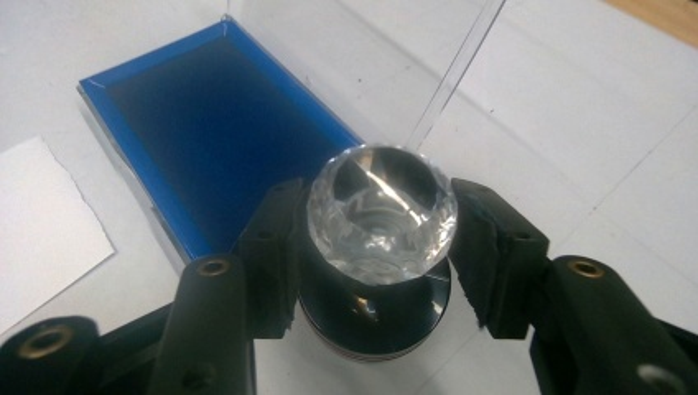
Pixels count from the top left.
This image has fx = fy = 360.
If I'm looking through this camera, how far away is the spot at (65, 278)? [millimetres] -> 139 millimetres
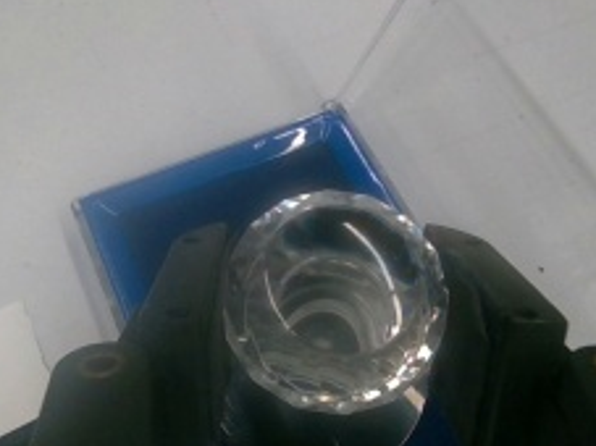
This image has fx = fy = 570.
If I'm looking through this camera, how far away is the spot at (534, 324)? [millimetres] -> 74 millimetres
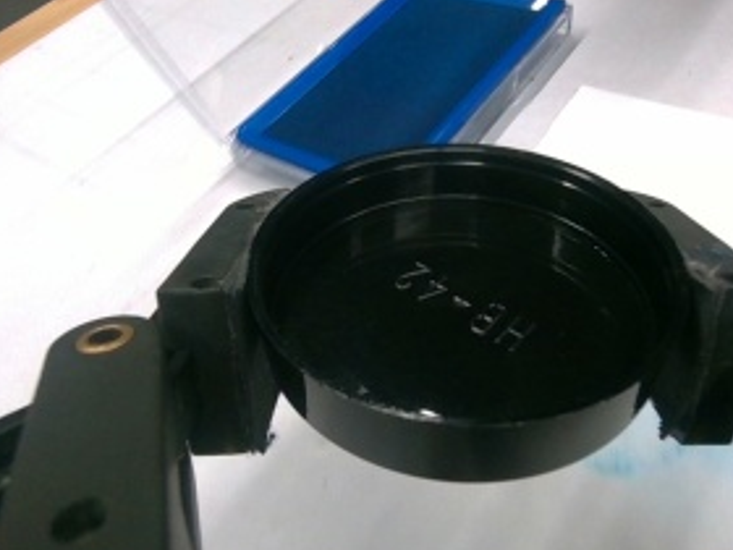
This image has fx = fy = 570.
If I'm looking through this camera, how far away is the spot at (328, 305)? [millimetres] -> 102 millimetres
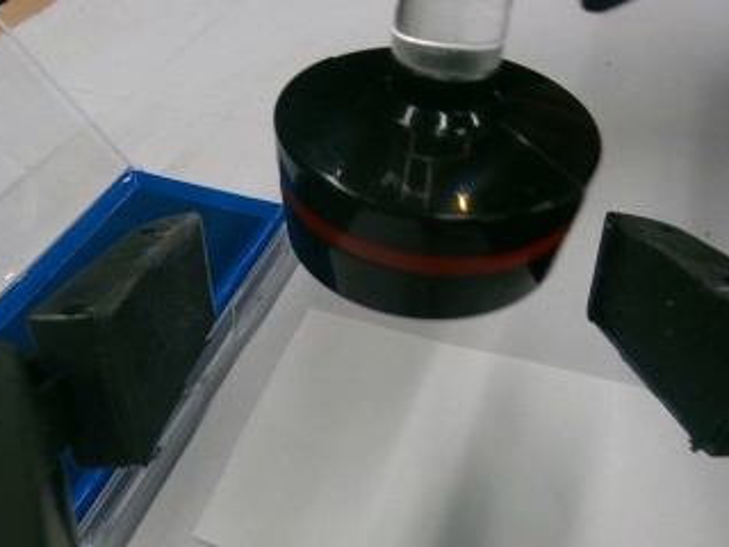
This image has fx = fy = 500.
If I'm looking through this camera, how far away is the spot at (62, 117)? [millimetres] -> 294 millimetres
